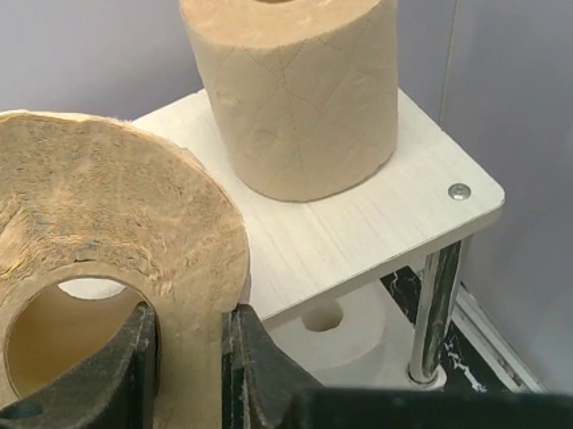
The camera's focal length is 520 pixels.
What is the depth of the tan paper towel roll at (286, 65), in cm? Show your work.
True span: about 9.9 cm
Endpoints: (197, 65), (396, 65)
Span in the image = 396 - 197 = 199 px
Distance = focal length * true span / span in the image = 520 * 9.9 / 199 = 25.9 cm
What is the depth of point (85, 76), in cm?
38.5
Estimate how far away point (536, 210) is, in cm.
45.9
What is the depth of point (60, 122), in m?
0.123
